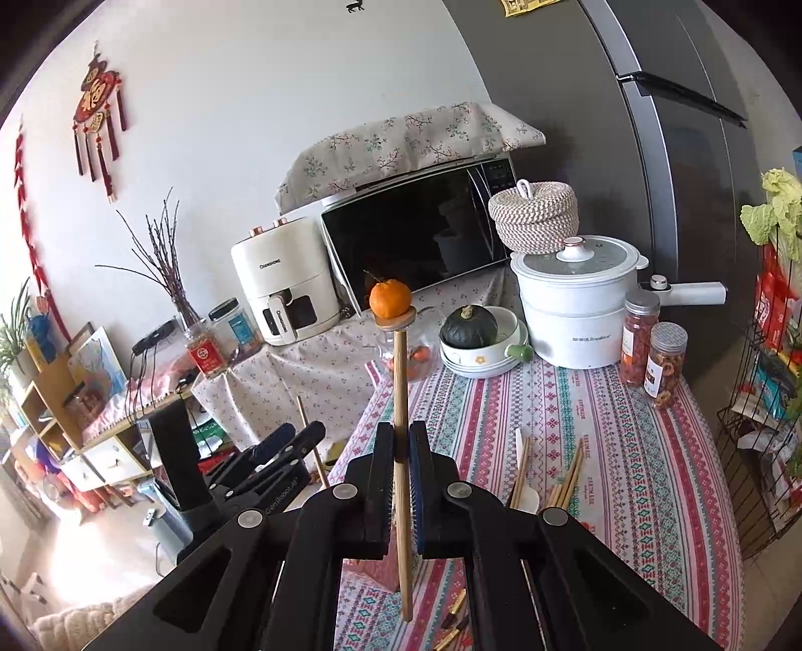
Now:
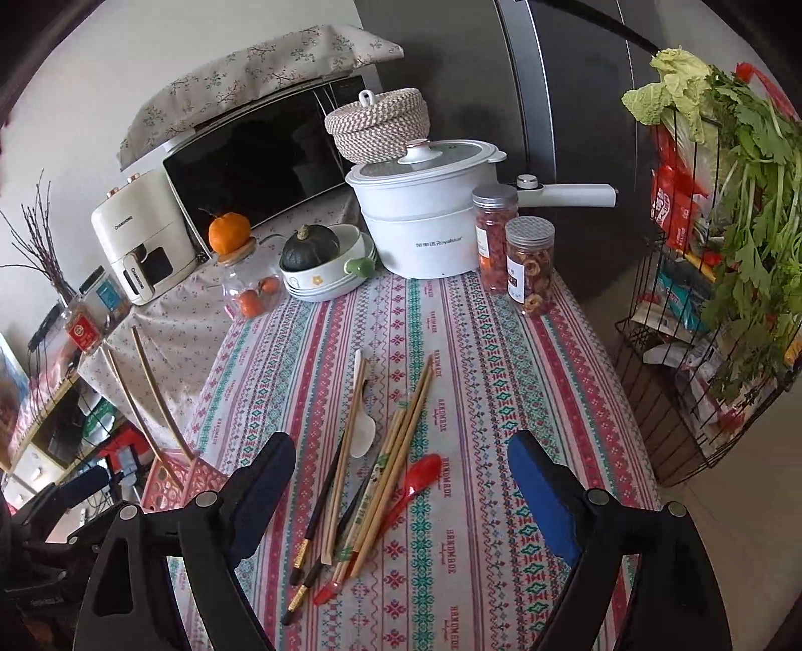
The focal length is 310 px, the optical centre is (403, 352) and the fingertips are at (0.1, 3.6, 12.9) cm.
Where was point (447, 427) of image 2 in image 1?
[595, 501]
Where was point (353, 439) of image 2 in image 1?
[519, 507]
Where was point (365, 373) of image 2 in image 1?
[526, 451]
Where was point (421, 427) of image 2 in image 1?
[574, 500]
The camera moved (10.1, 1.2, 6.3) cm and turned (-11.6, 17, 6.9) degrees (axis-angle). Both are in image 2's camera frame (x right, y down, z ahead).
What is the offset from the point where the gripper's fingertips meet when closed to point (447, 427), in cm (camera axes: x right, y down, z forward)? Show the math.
In image 1: (595, 501)
Lens distortion: too large to triangulate
Estimated depth ~ 30.2 cm
Right of the camera ~ 4.5 cm
Down from the camera ~ 7.6 cm
Offset = (right, down, depth) - fingertips = (4.5, 7.6, 30.2) - (0.1, 3.6, 12.9) = (4.4, 4.0, 17.3) cm
Would the fingertips close on that exact spot? no
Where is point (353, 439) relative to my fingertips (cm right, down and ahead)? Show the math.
In image 1: (519, 507)
Lens distortion: too large to triangulate
Estimated depth ~ 30.1 cm
Right of the camera ~ -5.0 cm
Down from the camera ~ 8.8 cm
Offset = (right, down, depth) - fingertips = (-5.0, 8.8, 30.1) - (0.1, 3.6, 12.9) = (-5.1, 5.2, 17.2) cm
Would the fingertips close on that exact spot? no
